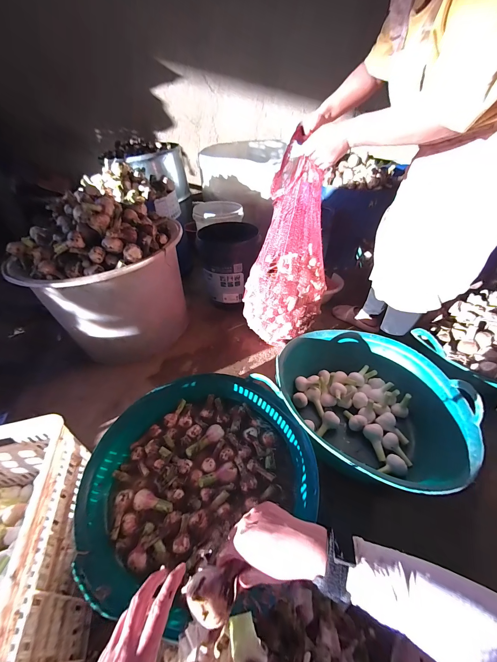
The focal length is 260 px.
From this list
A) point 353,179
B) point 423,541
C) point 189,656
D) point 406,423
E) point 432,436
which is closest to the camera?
point 189,656

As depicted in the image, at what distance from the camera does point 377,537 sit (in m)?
0.635

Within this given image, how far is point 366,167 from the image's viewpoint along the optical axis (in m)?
1.478

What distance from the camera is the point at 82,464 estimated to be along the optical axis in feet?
2.108

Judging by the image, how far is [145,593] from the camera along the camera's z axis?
0.934 feet

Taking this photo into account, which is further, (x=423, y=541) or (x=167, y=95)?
(x=167, y=95)

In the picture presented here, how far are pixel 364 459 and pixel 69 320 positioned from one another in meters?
1.137

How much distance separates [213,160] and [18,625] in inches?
85.50

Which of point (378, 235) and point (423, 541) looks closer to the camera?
point (423, 541)

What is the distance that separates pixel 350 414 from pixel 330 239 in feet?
3.681

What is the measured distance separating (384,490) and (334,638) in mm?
314

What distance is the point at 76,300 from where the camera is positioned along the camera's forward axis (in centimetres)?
88.4

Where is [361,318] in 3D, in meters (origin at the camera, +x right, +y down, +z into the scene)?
(0.526, -0.058, 1.211)

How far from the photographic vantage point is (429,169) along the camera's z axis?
762 millimetres

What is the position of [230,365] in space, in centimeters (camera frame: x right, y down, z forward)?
(-7.5, 14.6, 110.2)

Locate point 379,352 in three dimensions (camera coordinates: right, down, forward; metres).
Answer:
(0.472, 0.078, 0.934)

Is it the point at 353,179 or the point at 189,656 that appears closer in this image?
the point at 189,656

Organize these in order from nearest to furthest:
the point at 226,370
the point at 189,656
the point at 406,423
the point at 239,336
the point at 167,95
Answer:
1. the point at 189,656
2. the point at 406,423
3. the point at 226,370
4. the point at 239,336
5. the point at 167,95

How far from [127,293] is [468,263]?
41.55 inches

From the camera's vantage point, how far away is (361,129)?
1.934ft

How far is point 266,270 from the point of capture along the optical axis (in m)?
0.881

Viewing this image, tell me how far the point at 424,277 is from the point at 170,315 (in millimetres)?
932

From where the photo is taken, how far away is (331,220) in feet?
5.021
